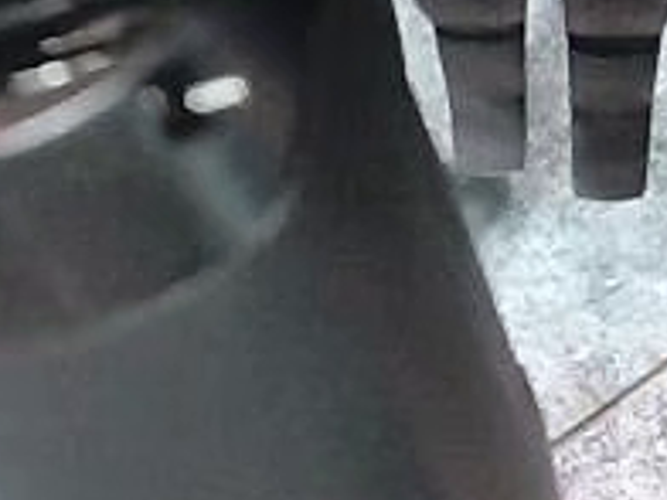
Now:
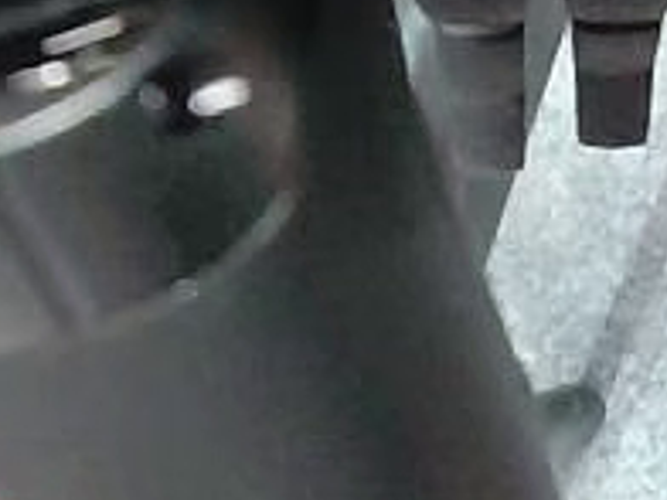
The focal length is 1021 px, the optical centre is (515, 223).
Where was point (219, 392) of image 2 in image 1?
on the gripper
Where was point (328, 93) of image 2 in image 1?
on the gripper
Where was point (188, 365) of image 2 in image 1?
on the gripper
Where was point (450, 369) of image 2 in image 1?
on the gripper
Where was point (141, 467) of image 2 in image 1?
on the gripper
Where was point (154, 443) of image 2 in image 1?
on the gripper
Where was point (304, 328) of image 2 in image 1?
on the gripper
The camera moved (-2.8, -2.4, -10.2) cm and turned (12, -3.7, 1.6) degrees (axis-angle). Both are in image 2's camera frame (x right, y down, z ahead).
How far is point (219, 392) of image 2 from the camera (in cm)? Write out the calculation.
In image 1: it moves with the camera, so can't triangulate
Depth ≈ 6.3 cm
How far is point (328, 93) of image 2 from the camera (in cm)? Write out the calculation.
In image 1: it moves with the camera, so can't triangulate
Depth ≈ 6.3 cm
